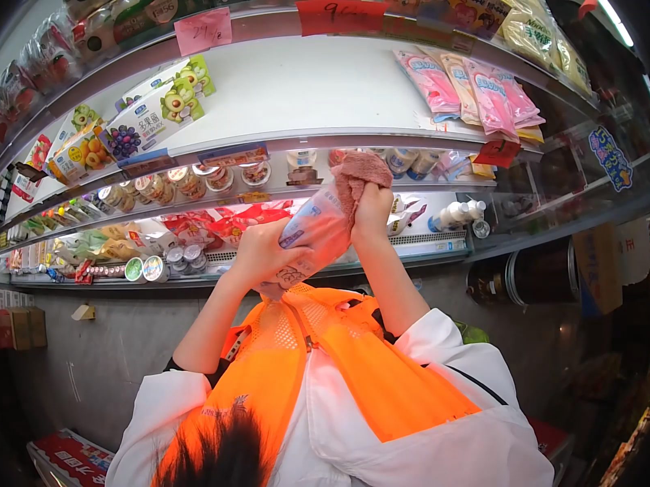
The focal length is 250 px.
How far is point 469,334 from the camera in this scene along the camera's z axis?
105.9cm

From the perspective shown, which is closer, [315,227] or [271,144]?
[315,227]

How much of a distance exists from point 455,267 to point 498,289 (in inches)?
13.26

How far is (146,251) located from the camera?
2.857ft

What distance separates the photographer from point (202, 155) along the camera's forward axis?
1.556ft

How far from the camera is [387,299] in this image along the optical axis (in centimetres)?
35.2

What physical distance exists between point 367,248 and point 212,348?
0.866ft

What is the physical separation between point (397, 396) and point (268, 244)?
0.244 m

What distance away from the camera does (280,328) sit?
1.196 feet

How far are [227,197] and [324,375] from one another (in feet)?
2.155

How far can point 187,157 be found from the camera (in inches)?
18.87

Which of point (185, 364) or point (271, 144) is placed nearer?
point (185, 364)

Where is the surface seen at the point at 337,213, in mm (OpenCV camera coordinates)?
(17, -40, 334)

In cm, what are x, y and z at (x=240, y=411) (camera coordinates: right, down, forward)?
(-7.5, 15.3, 18.0)

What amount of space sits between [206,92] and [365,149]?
449 mm

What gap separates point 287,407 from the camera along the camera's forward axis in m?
0.199

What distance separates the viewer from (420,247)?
1.074 metres

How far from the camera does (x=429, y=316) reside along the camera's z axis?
33.9cm

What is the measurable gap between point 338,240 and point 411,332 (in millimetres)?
173

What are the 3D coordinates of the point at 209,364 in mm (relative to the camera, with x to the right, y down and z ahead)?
(-165, 175, 302)
